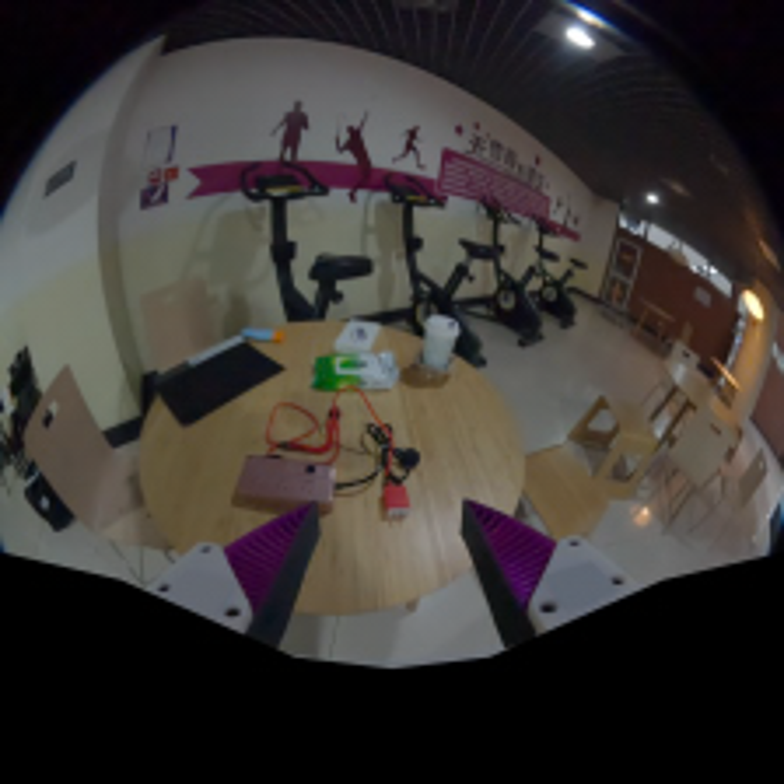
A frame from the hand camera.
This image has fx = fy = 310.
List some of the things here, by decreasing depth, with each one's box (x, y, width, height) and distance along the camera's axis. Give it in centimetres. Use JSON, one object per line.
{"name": "black exercise bike", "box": [525, 214, 63, 115], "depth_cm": 398.8}
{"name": "black exercise bike", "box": [469, 196, 73, 150], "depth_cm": 321.9}
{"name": "black exercise bike", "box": [385, 175, 109, 193], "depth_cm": 227.3}
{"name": "wooden chair", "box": [567, 396, 91, 101], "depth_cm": 127.1}
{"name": "black exercise bike", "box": [242, 161, 132, 161], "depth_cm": 119.8}
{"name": "wooden chair", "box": [140, 276, 77, 98], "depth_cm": 118.1}
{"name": "white box", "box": [336, 322, 46, 32], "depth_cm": 90.2}
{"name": "white cup", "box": [424, 315, 34, 56], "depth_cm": 74.0}
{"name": "green wipes pack", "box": [312, 354, 87, 38], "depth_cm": 72.5}
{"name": "black mat", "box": [158, 343, 126, 84], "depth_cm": 62.5}
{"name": "black cable", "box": [336, 424, 84, 66], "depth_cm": 54.9}
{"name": "red charger", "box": [385, 483, 25, 35], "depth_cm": 47.0}

